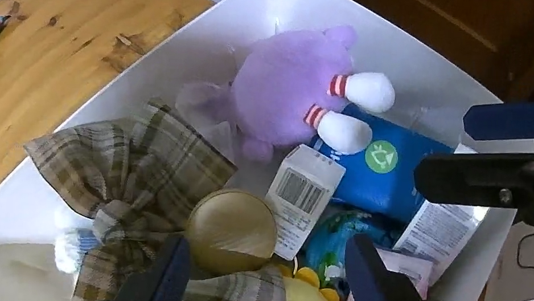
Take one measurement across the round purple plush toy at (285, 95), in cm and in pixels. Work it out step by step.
Actual size ≈ 12.1 cm
Edges: (211, 102), (391, 86)
Size in pixels = sqrt((391 - 211)^2 + (102 - 86)^2) = 181 px
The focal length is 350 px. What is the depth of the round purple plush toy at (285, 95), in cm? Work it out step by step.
Distance = focal length * actual size / size in pixels = 350 * 12.1 / 181 = 23.4 cm
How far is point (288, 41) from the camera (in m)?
0.239
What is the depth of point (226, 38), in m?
0.257
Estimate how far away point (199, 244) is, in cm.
18.7
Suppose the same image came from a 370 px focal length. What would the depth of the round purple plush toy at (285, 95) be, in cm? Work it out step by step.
Distance = focal length * actual size / size in pixels = 370 * 12.1 / 181 = 24.7 cm
